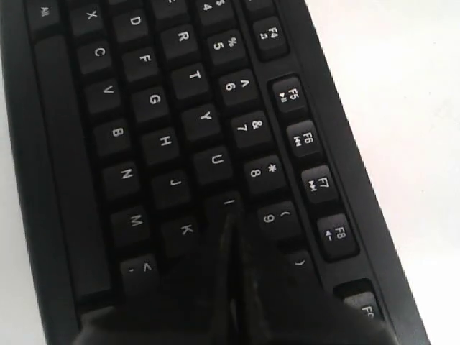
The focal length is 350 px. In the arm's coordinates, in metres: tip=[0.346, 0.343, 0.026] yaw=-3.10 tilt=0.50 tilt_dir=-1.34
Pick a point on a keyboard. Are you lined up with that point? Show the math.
Keyboard: pixel (144, 100)
Spot straight below the gripper: (237, 251)
Offset right in the image ≈ -0.040 m
Offset up in the image ≈ 0.062 m
Image right, in the arm's axes = (cos(yaw), sin(yaw)) = (cos(-3.10), sin(-3.10)) = (-0.999, -0.042)
Image up, in the arm's axes = (-sin(yaw), cos(yaw)) = (0.042, -0.999)
Move = offset right × image right + offset up × image up = -0.040 × (-0.999, -0.042) + 0.062 × (0.042, -0.999) = (0.043, -0.060) m
New position = tip + move = (0.346, 0.343) + (0.043, -0.060) = (0.389, 0.283) m
Distance to move = √(0.043² + (-0.060)²) = 0.074 m
Lined up (within 0.02 m)? 0.074 ≥ 0.02, so no
